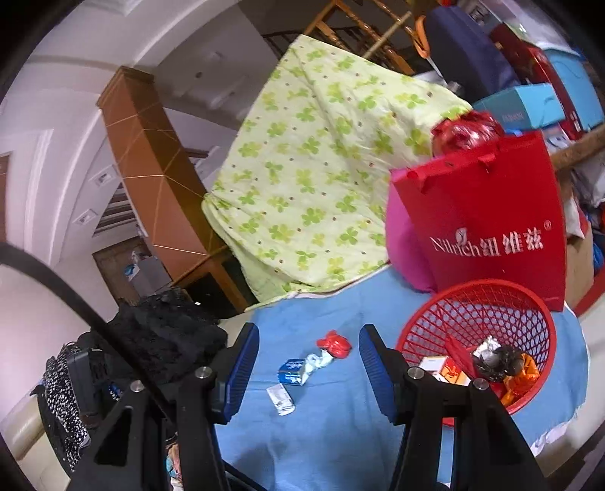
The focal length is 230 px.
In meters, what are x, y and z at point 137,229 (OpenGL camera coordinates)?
(-3.703, 0.826, -4.089)

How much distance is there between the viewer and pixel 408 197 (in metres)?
0.44

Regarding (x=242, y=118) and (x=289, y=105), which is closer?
(x=289, y=105)

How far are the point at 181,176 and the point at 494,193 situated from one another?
1.59 meters

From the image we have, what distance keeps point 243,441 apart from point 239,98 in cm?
412.5

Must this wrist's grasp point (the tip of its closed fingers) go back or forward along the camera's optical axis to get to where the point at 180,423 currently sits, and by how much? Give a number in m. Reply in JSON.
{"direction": "back", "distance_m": 0.075}

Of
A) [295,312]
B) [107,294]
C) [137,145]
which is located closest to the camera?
[295,312]

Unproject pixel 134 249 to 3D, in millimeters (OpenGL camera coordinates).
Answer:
(-3639, 372, -3937)

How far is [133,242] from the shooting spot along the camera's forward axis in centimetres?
397.6

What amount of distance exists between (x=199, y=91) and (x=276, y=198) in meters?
2.50

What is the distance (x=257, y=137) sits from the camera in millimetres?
1205

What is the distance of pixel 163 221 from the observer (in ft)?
4.06

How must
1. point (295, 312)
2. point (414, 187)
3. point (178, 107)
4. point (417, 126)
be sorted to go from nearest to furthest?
point (414, 187), point (417, 126), point (295, 312), point (178, 107)

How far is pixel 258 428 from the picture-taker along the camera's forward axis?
1.551ft

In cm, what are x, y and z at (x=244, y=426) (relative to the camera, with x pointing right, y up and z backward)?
(-16.4, -42.7, -49.8)

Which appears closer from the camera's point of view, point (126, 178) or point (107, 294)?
point (126, 178)

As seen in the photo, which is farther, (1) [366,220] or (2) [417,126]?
(1) [366,220]

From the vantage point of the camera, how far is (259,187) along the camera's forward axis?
1.28 m

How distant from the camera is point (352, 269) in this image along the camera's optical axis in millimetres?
1093

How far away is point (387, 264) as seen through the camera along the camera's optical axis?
1.04 metres

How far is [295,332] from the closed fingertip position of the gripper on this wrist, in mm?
777

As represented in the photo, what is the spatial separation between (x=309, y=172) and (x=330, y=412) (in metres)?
1.12

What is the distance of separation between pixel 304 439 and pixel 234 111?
14.132 feet

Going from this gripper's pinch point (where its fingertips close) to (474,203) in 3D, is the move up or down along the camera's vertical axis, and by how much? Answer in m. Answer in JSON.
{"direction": "up", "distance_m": 0.139}

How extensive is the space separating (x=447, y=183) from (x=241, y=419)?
735mm

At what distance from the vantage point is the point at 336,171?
3.759 ft

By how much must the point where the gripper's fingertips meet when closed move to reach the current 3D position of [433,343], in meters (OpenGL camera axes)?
(0.211, -0.092, -0.204)
